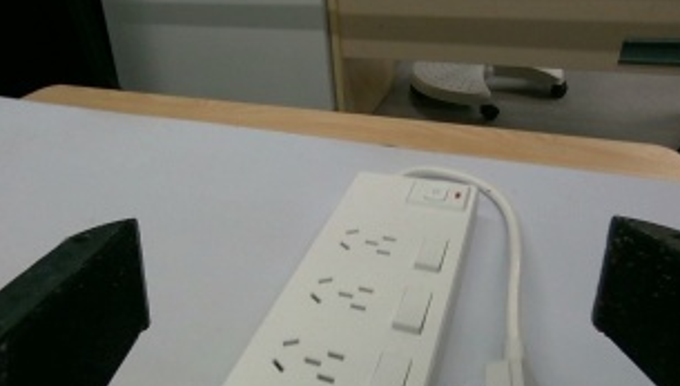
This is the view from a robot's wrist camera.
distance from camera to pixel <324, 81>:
1608 mm
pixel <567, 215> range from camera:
337 mm
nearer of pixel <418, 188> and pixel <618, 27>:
Pixel <418, 188>
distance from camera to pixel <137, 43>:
1722 mm
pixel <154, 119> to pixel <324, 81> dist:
1129 mm
